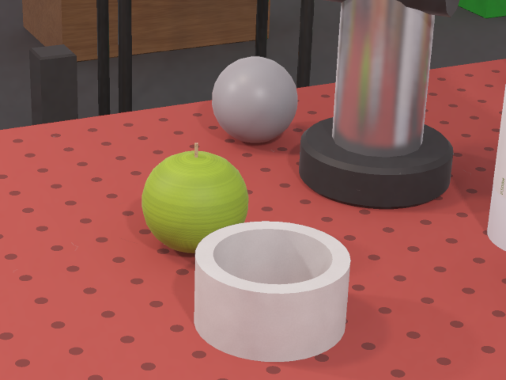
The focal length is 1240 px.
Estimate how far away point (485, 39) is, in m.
3.75
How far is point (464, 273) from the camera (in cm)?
87.6
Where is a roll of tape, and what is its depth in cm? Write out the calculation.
Location: (271, 308)
Edges: (194, 291), (347, 291)
Size in pixels = 347 − 194 = 153 px
Physical size ≈ 9.6 cm
Distance from the camera = focal length × physical size / size in pixels = 1240 × 9.6 / 153 = 77.8 cm
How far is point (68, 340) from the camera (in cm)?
77.6
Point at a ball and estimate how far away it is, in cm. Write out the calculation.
Location: (254, 100)
Edges: (224, 130), (285, 69)
Size in pixels = √((285 − 224)² + (130 − 69)²) = 86 px
Physical size ≈ 7.3 cm
Distance from the camera = focal length × physical size / size in pixels = 1240 × 7.3 / 86 = 105.3 cm
